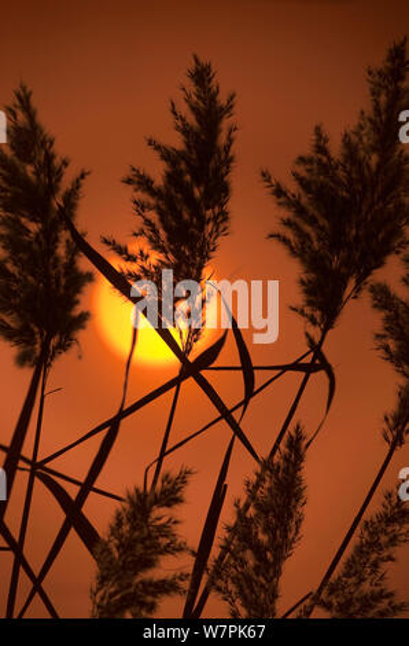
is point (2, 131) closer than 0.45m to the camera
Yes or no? no
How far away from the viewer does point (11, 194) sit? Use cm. Depth: 90.7cm.
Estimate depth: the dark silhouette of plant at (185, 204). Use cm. Looks like 91.3cm.
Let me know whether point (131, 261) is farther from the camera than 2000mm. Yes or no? no
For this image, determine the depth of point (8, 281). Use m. 0.902m from the camera.
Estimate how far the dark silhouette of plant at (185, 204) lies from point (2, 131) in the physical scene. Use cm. Around 21.3cm.
